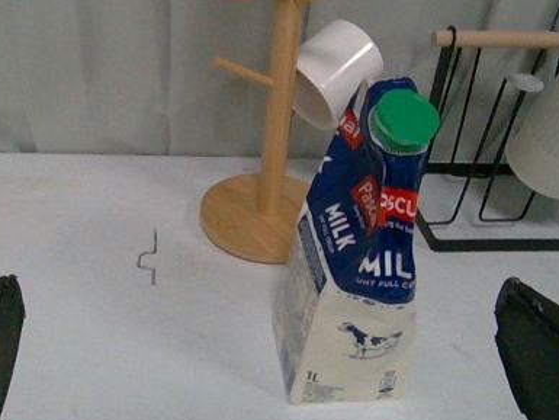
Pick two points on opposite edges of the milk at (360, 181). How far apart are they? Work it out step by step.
True span ≈ 27.1 cm
Edges: (335, 402), (375, 52)
Span in pixels = √((375 - 335)² + (402 - 52)²) = 352 px
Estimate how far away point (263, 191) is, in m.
0.515
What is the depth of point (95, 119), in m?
0.600
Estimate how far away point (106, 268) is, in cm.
48.3
